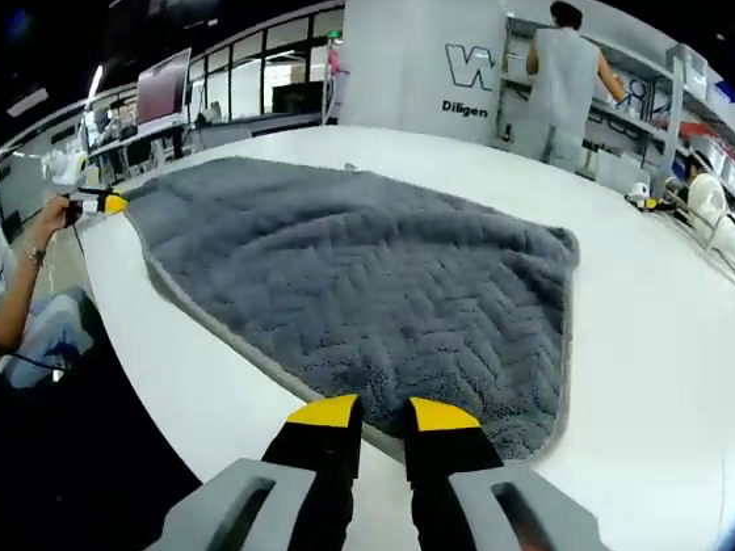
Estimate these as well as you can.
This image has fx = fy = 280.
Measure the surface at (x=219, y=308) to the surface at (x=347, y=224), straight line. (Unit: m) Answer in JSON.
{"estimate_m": 0.13}
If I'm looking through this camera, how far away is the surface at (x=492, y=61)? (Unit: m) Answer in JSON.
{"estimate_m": 1.81}
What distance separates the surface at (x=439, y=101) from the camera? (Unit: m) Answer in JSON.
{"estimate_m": 2.28}
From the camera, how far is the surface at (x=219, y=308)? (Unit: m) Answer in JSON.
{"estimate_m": 0.17}
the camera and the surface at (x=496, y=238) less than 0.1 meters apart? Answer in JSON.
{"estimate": false}
